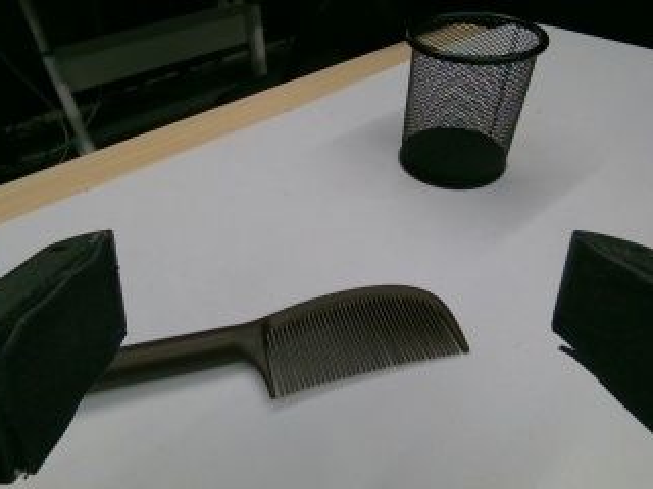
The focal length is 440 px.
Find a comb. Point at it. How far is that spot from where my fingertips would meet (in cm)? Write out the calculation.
Where the fingertips would meet: at (346, 274), depth: about 11.4 cm
Comb: at (364, 331), depth: about 23.8 cm
Ahead = object depth - fingertip depth = 23.8 - 11.4 = 12.4 cm
Right of the fingertips: about 2.0 cm
Down from the fingertips: about 3.9 cm
Straight-line distance = sqrt(ahead^2 + right^2 + down^2) = sqrt(12.4^2 + 2.0^2 + 3.9^2) = 13.2 cm
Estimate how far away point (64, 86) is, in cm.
142.9
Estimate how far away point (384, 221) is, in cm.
31.1
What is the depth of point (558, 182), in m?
0.332
